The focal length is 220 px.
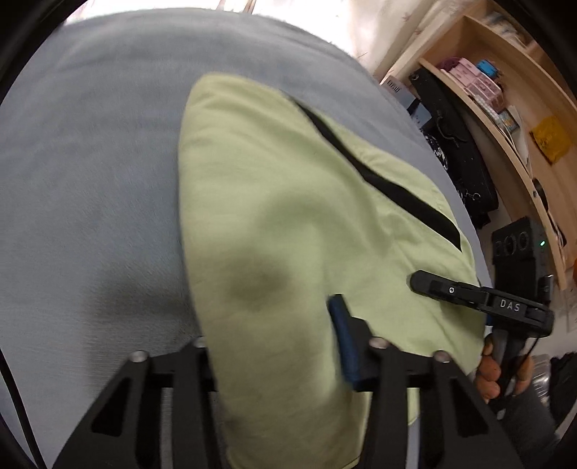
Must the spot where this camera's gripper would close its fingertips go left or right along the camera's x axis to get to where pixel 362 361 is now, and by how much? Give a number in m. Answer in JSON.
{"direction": "right", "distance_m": 0.029}

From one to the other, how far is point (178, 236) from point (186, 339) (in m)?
0.065

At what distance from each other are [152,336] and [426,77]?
1.168 m

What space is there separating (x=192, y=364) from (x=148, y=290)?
67 millimetres

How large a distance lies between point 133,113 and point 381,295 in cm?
28.1

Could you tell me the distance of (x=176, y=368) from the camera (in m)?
0.065

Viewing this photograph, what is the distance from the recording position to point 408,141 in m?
0.411

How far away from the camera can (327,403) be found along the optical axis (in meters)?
0.079

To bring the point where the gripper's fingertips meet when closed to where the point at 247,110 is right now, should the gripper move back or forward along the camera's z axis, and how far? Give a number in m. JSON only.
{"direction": "forward", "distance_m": 0.022}

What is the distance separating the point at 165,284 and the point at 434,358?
0.143 m

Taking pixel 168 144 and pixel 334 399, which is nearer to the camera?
pixel 334 399

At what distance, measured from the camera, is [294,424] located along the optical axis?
74 mm

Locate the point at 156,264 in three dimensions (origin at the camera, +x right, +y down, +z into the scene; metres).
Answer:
(-0.080, 0.012, 0.119)

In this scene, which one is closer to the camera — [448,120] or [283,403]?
[283,403]

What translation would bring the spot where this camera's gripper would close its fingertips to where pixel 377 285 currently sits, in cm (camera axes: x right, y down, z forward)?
(7.4, -0.1, 3.8)

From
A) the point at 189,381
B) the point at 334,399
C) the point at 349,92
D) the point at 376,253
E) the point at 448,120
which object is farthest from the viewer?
the point at 448,120

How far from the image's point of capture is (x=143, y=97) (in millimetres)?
159

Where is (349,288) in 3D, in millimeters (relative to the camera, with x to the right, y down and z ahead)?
(45, 31, 154)

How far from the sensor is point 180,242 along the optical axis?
13.2 centimetres

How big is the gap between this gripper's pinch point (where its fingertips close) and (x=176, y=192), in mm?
108

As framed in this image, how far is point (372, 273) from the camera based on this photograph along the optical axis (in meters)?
0.171

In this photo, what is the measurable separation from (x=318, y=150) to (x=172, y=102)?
16.0 cm

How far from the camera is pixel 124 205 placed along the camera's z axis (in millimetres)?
121

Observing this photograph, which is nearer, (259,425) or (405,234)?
(259,425)

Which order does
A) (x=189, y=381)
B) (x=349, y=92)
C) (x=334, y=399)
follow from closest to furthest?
(x=189, y=381) < (x=334, y=399) < (x=349, y=92)

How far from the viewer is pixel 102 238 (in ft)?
0.351

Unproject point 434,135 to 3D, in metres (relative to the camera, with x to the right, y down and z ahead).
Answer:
(0.634, -0.470, 0.720)
